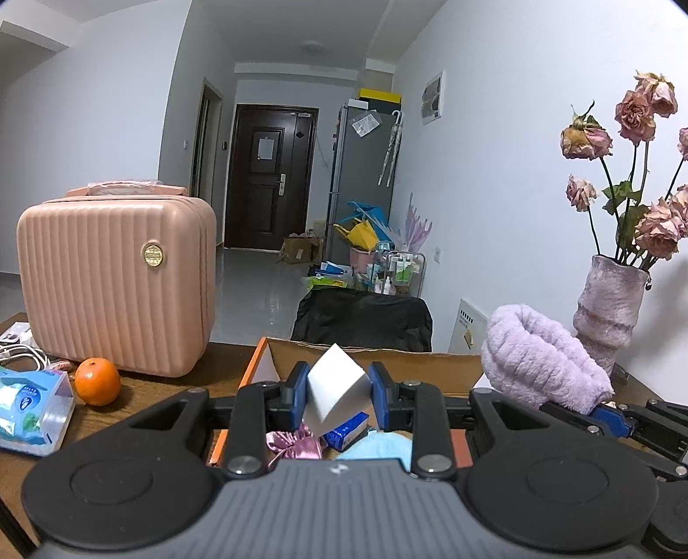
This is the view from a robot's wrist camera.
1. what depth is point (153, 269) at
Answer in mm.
About 333 millimeters
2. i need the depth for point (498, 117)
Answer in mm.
About 1217 millimeters
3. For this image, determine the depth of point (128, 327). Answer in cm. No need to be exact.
About 35 centimeters
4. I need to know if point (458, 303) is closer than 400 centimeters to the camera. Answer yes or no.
Yes
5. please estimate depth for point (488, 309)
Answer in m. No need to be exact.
About 1.28 meters
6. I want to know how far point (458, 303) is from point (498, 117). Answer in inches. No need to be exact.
About 36 inches
